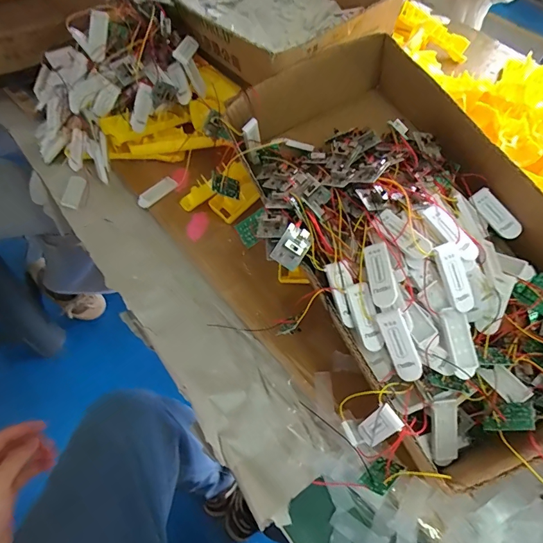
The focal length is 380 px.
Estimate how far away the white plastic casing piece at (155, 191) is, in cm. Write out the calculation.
Opposite edges: (138, 205), (174, 179)
True size ≈ 5.9 cm
Size in pixels = √((174 - 138)² + (205 - 179)²) = 44 px
Depth = focal length × true size / size in pixels = 380 × 5.9 / 44 = 51.0 cm
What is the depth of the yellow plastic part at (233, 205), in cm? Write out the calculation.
Opposite edges: (217, 215), (254, 182)
True size ≈ 6.7 cm
Size in pixels = √((254 - 217)² + (215 - 182)²) = 50 px
Depth = focal length × true size / size in pixels = 380 × 6.7 / 50 = 50.9 cm
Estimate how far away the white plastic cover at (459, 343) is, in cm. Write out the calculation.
Opposite edges: (450, 308), (469, 379)
True size ≈ 6.0 cm
Size in pixels = √((469 - 450)² + (379 - 308)²) = 73 px
Depth = focal length × true size / size in pixels = 380 × 6.0 / 73 = 31.2 cm
